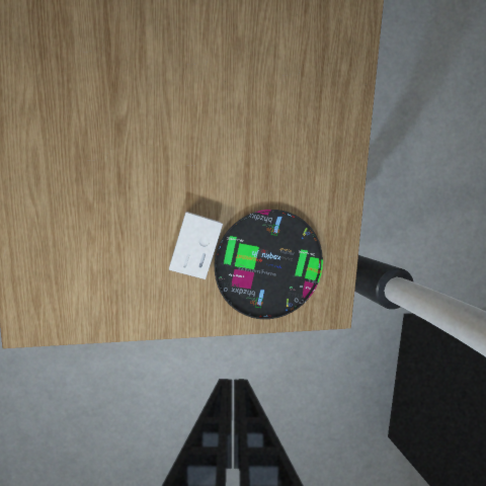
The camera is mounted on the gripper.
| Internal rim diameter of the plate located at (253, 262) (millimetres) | 206 |
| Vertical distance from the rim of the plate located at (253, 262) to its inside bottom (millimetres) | 15 |
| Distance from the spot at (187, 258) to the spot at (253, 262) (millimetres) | 132 |
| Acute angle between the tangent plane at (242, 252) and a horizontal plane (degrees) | 0 |
